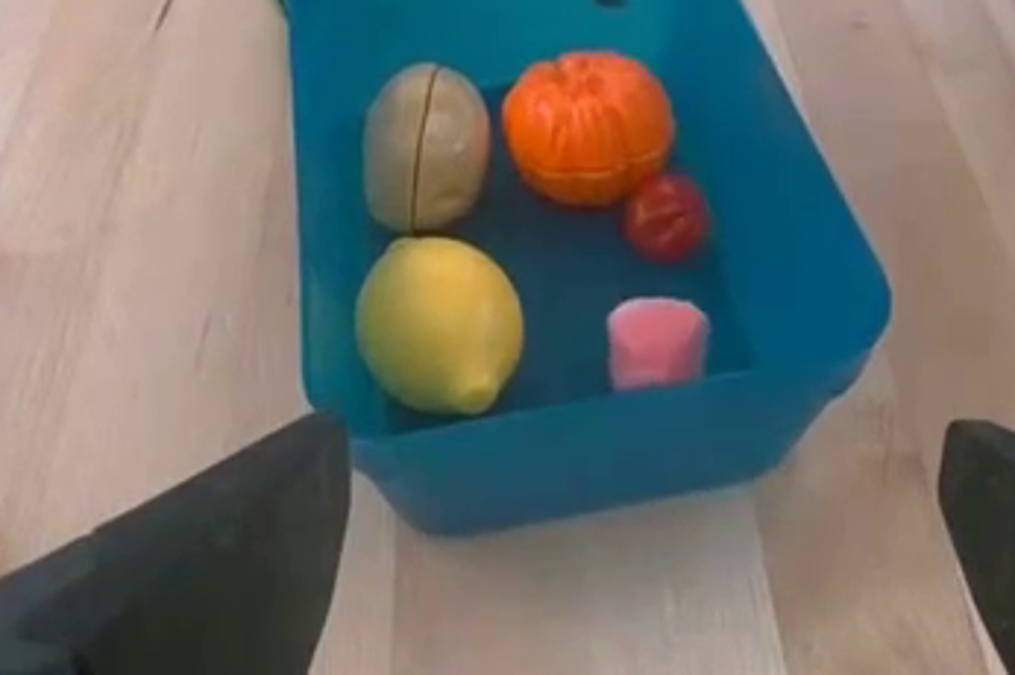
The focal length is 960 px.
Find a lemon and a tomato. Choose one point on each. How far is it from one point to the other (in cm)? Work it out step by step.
Lemon: at (438, 303), depth ≈ 23.9 cm
Tomato: at (667, 215), depth ≈ 28.5 cm
Offset in the image plane ≈ 6.8 cm
Depth offset = 28.5 − 23.9 = 4.6 cm
Total distance = √(offset in the image plane² + depth offset²) = √(6.8² + 4.6²) = 8.2 cm
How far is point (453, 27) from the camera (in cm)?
32.7
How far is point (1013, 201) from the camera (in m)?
0.32
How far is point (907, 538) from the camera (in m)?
0.25
